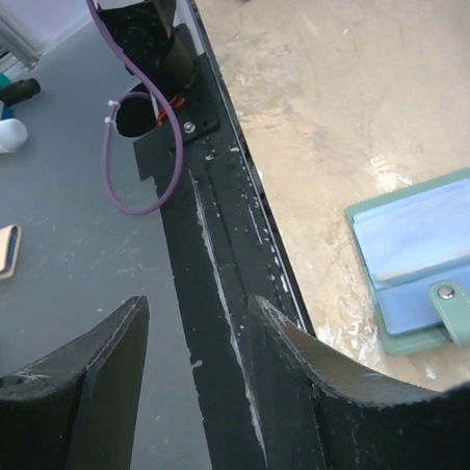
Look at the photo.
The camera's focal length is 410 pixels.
Figure out whether the pale blue-green wallet at (444, 272) lies left or right of the hand.

Right.

What's the approach distance from the fingertips to the pale blue-green wallet at (444, 272)?

10.7 cm.

